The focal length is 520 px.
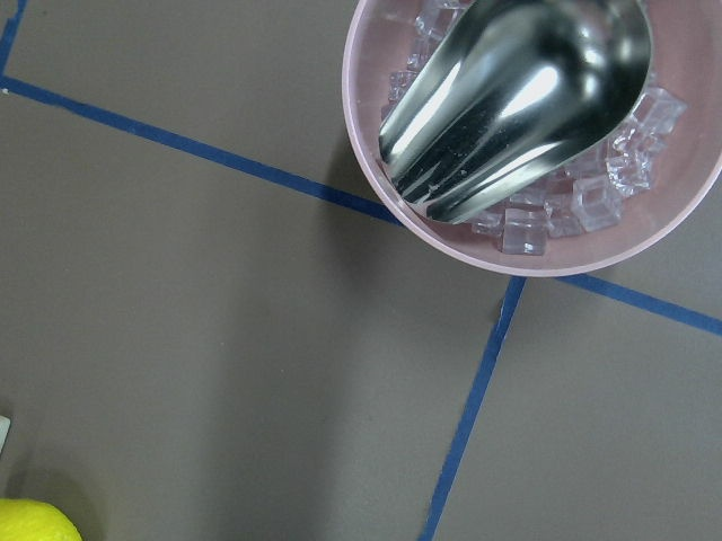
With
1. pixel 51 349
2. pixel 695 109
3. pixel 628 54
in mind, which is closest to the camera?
pixel 628 54

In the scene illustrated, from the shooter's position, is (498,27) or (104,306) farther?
(104,306)

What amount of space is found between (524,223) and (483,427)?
0.148m

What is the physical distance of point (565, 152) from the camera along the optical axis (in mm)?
278

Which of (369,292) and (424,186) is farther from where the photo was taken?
(369,292)

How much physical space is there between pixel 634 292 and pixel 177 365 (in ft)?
1.065

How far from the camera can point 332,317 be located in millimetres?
369

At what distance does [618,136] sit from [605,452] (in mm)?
212

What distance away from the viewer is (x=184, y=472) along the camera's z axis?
14.79 inches

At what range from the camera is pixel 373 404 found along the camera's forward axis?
368 mm

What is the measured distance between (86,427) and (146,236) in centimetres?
14.7

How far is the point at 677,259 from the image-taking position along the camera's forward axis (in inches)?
14.03

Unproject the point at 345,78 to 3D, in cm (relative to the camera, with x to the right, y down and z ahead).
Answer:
(-0.9, -9.9, 27.2)

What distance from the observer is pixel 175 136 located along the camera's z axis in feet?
1.227

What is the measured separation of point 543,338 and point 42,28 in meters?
0.423

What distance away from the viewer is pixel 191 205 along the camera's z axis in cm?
37.4

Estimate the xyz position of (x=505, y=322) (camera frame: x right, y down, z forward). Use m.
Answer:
(0.100, 0.038, 0.363)

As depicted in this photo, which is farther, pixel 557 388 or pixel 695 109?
pixel 557 388

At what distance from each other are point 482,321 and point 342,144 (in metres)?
0.158

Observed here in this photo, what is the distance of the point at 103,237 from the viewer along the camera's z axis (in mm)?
377

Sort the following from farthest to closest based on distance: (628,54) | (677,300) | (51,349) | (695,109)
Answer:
(51,349)
(677,300)
(695,109)
(628,54)

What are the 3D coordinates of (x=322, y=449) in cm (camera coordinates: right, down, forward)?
(-2.9, 12.8, 37.0)

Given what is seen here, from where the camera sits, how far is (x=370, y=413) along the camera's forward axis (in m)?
0.368
